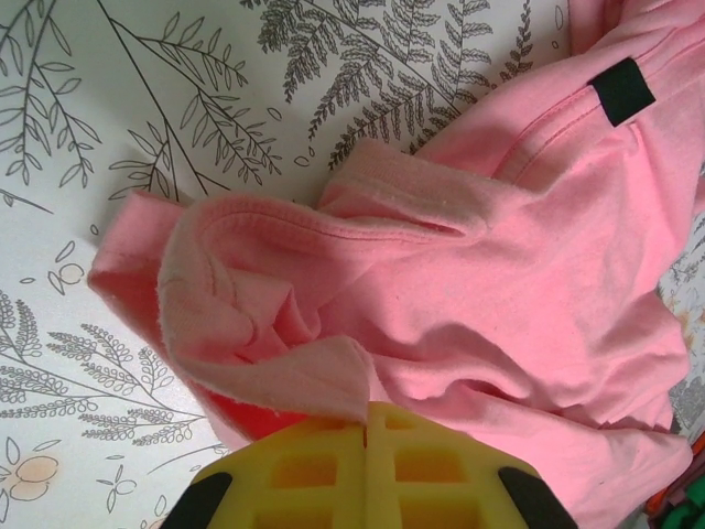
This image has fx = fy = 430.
Measured from the camera, the closer of pixel (381,260) and pixel (686,326) is pixel (381,260).
The Euclidean distance from pixel (381,260) to pixel (469,58) measures 7.8cm.
From the viewpoint of this photo, pixel (467,82) is 15.5cm away.
The camera's distance to pixel (487,266) is greater than its distance to pixel (313,382) by 9.3cm.
The camera is separated from pixel (669,103) by 18.5cm.
The distance separating pixel (669,103) and pixel (313,382) is roughly 19.9cm.
